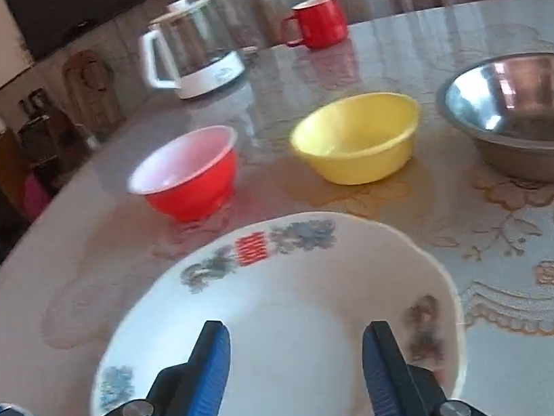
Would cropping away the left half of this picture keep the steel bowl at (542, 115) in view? yes
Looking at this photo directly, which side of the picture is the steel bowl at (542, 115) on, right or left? right
